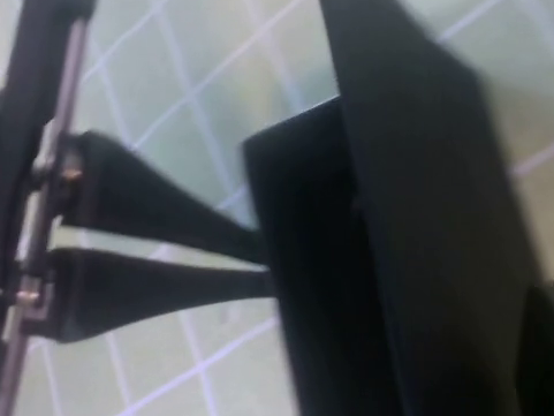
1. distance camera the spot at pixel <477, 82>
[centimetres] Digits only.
22.9
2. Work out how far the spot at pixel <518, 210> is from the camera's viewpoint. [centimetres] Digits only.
20.8
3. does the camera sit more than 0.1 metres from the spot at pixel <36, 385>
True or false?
True
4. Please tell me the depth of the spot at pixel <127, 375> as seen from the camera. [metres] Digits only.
0.310
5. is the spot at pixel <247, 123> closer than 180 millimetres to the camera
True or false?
False
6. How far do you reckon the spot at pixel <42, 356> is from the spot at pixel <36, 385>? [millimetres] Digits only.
14
